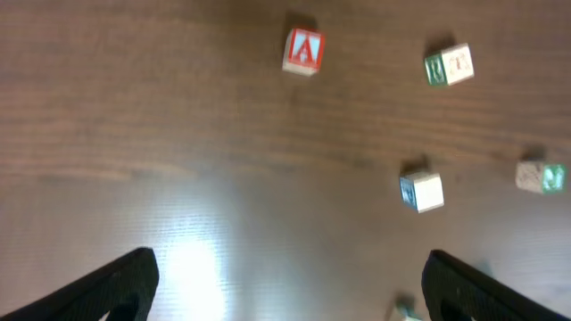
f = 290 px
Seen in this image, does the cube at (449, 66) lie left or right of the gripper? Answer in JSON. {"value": "right"}
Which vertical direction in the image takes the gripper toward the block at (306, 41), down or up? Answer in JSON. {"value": "up"}
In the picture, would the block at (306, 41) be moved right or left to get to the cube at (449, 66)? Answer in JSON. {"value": "right"}
